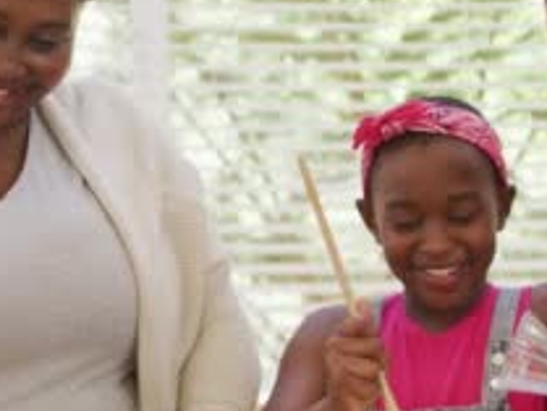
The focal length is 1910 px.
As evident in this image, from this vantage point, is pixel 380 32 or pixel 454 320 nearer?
pixel 454 320

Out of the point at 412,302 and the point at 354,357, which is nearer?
the point at 354,357

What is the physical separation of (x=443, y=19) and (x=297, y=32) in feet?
1.10

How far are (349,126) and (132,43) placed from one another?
20.8 inches

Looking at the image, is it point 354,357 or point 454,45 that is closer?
point 354,357

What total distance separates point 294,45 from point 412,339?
7.07 feet

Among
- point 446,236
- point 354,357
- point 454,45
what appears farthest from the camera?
point 454,45

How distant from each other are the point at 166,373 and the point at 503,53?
2.31 meters

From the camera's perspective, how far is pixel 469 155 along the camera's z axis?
219 centimetres

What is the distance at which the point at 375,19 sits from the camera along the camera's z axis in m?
4.32

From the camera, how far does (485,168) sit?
220cm

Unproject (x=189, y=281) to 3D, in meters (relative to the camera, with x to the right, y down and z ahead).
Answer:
(-0.10, 0.09, 2.25)

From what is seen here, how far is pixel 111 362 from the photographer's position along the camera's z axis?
2153 mm

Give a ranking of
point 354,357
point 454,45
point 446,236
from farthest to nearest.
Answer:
point 454,45
point 446,236
point 354,357

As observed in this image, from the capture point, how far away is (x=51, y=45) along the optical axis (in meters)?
2.10

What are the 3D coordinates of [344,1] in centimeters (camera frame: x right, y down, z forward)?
(16, -46, 433)

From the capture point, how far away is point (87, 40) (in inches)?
171

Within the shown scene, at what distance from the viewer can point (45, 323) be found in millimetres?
2092

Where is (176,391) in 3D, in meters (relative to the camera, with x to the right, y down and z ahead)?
(-0.11, 0.21, 2.19)

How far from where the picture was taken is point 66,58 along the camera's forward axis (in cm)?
213

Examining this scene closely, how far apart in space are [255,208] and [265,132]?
0.17 metres

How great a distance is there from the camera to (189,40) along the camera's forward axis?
4343 millimetres

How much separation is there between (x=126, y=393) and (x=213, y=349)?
0.12 m
